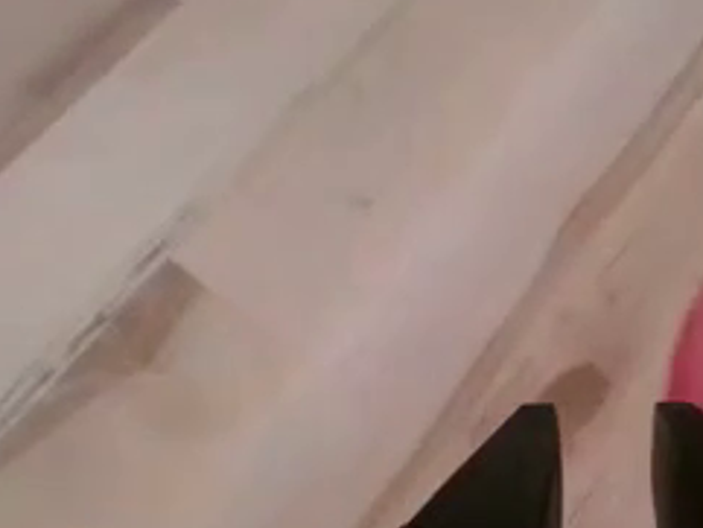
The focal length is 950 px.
From the lens, the spot at pixel (447, 386) is about 10 inches away.
The spot at pixel (404, 334) and the spot at pixel (310, 506) sit about 2 inches from each other.
The spot at pixel (86, 150) has a depth from the camera of 10 inches.
Between the spot at pixel (555, 153) and the spot at pixel (447, 386), the distance is 3 inches.
Relative to the camera, the spot at pixel (404, 334) sits at a depth of 10 inches.
Measured from the camera, the spot at pixel (430, 100) is 11 inches away.
The spot at pixel (325, 135) sits 11 inches from the camera.
